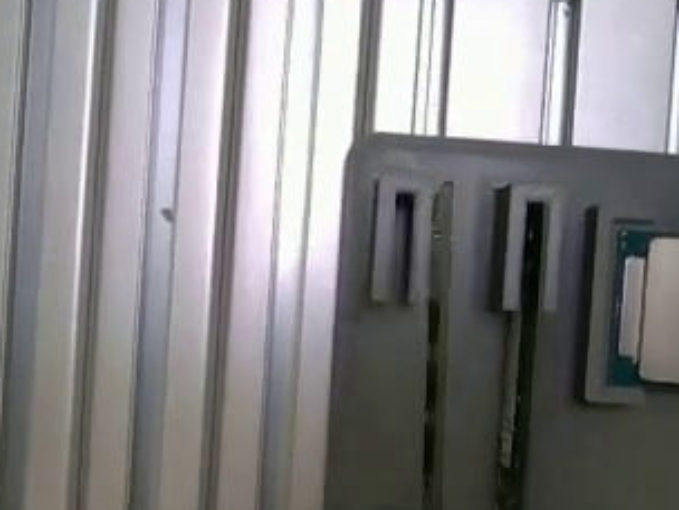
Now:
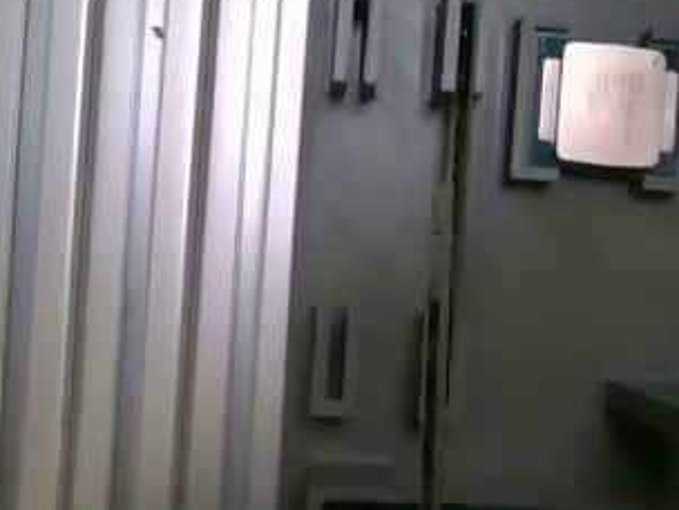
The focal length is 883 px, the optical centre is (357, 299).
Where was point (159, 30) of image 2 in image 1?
[168, 212]
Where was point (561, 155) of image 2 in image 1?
[646, 374]
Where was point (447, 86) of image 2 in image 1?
[510, 302]
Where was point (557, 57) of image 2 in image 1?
[640, 255]
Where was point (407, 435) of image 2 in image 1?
out of view
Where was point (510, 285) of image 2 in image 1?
out of view
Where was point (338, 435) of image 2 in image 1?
out of view
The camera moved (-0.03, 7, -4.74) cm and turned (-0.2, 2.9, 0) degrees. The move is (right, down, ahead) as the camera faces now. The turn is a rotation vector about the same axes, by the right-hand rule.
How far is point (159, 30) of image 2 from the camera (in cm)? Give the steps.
Match in image 1: (168, 212)
Lens distortion: small
Corrected for the turn = (168, 212) rotated by (0.2, -2.9, 0) degrees = (121, 208)
Parallax in y = 208 - 30 = 178 px
Pixels from centre = 208 - 299 = -91 px
Depth = (focal length * move down - pixels from centre * move ahead) / parallax = (883 * 7 - (-91) * (-4.74)) / 178 = (6181 - 431.34) / 178 = 5749.66 / 178 = 32.3 cm
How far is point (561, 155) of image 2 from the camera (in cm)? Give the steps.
Match in image 1: (646, 374)
Lens distortion: small
Corrected for the turn = (646, 374) rotated by (0.2, -2.9, 0) degrees = (597, 370)
Parallax in y = 370 - 155 = 215 px
Pixels from centre = 370 - 299 = 71 px
Depth = (focal length * move down - pixels from centre * move ahead) / parallax = (883 * 7 - 71 * (-4.74)) / 215 = (6181 - (-336.54)) / 215 = 6517.54 / 215 = 30.3 cm
